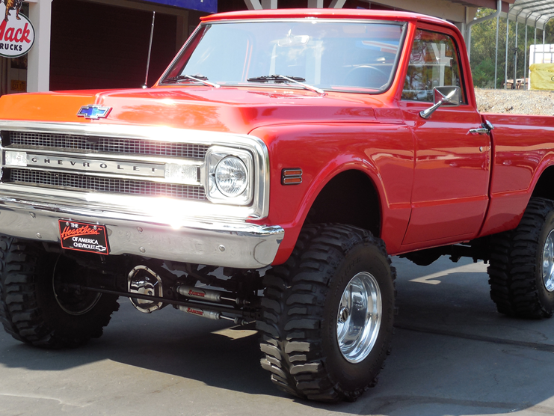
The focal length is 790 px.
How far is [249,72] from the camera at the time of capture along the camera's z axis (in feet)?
16.9

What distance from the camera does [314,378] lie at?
13.0ft

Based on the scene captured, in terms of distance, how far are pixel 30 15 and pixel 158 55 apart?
9148mm

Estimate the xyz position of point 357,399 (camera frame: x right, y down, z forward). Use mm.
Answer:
(439, 1039, 4320)

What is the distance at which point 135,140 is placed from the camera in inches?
154

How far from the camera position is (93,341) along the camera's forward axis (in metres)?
5.29

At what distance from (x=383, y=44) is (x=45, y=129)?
2.17 m

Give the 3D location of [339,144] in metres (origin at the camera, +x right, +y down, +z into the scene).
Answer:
(0.32, -0.32, 4.07)

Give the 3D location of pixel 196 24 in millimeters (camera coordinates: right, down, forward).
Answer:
(-1766, -4016, 17261)

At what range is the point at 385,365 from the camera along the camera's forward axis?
5009 mm

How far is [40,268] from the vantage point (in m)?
4.78

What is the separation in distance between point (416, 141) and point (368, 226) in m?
0.61

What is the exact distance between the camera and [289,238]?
3.74 meters

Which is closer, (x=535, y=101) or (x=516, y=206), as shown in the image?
(x=516, y=206)

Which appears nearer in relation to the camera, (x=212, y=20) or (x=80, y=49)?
(x=212, y=20)

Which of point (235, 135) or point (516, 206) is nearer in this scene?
point (235, 135)

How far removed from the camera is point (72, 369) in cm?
462

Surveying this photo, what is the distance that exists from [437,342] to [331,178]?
2.11 meters

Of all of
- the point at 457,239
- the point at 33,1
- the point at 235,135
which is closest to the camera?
the point at 235,135

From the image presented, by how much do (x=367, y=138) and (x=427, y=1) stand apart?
12.3m

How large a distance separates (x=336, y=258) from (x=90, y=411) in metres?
1.45

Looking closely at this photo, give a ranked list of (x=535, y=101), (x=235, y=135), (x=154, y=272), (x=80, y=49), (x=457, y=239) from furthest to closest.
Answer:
(x=535, y=101) → (x=80, y=49) → (x=457, y=239) → (x=154, y=272) → (x=235, y=135)

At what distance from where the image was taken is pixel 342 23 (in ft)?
16.8
